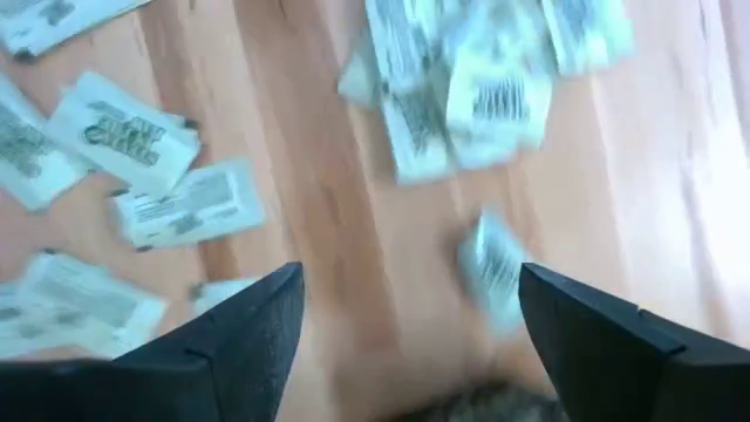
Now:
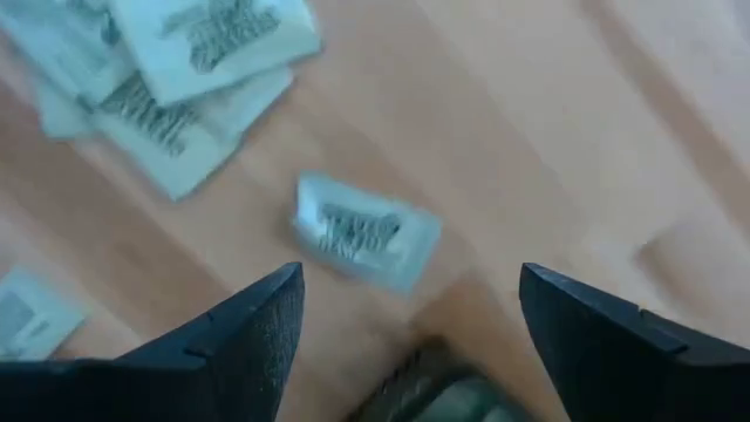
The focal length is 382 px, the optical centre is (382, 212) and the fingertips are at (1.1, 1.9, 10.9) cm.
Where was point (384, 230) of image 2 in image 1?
[514, 274]
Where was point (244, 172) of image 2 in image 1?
[449, 193]
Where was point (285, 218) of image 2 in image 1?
[457, 240]
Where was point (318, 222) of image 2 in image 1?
[481, 252]
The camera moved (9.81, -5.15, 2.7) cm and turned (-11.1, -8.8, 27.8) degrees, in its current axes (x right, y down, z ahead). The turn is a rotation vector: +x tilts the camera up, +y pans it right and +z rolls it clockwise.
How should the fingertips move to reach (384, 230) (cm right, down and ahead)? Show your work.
Same point in image 1: (514, 274)
Lens distortion: small
Corrected for the turn = (514, 274) rotated by (11.1, 8.8, -27.8) degrees = (579, 115)
Parallax in x = 579 - 384 = 195 px
Pixels from centre = 579 - 382 = 197 px
Depth = (focal length · move right - pixels from centre · move ahead) / parallax = (382 · 9.81 - 197 · 2.7) / 195 = (3747.42 - 531.9) / 195 = 3215.52 / 195 = 16.5 cm
Right of the camera = (x - centre x) · depth / focal length = (384 - 382) · 16.5 / 382 = 0.1 cm
Down from the camera = (y - centre y) · depth / focal length = (230 - 212) · 16.5 / 382 = 0.8 cm
Offset = (right, down, depth) - fingertips = (0.1, 0.8, 16.5) - (1.1, 1.9, 10.9) = (-1.0, -1.1, 5.6) cm
Between the fingers? no
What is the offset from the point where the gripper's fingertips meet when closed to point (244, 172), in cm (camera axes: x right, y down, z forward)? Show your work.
Same point in image 1: (449, 193)
Lens distortion: small
Corrected for the turn = (449, 193) rotated by (11.1, 8.8, -27.8) degrees = (476, 71)
Parallax in x = 476 - 244 = 232 px
Pixels from centre = 476 - 382 = 94 px
Depth = (focal length · move right - pixels from centre · move ahead) / parallax = (382 · 9.81 - 94 · 2.7) / 232 = (3747.42 - 253.8) / 232 = 3493.62 / 232 = 15.1 cm
Right of the camera = (x - centre x) · depth / focal length = (244 - 382) · 15.1 / 382 = -5.5 cm
Down from the camera = (y - centre y) · depth / focal length = (172 - 212) · 15.1 / 382 = -1.6 cm
Offset = (right, down, depth) - fingertips = (-5.5, -1.6, 15.1) - (1.1, 1.9, 10.9) = (-6.6, -3.5, 4.2) cm
Between the fingers? no
